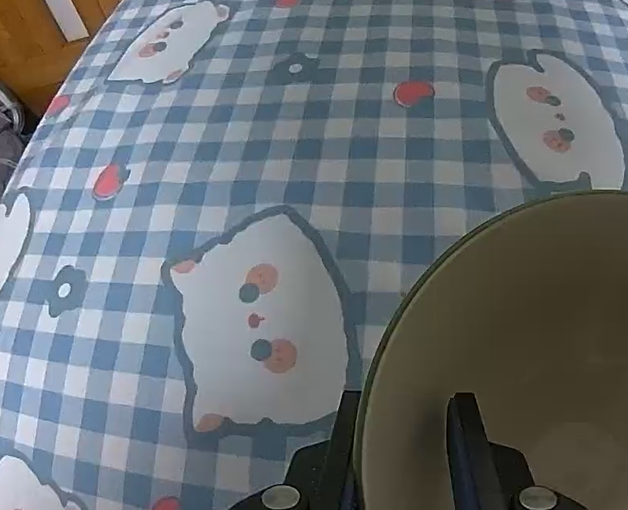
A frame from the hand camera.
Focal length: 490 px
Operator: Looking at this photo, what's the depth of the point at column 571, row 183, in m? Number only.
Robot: 0.21
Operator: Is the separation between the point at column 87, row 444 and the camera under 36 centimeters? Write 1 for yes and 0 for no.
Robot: 1
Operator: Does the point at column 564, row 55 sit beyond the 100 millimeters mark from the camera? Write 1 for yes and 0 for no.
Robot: 1
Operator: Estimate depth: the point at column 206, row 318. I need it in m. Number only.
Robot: 0.21
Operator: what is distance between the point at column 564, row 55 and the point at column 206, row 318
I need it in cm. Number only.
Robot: 26
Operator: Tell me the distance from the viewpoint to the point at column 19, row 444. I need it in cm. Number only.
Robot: 20
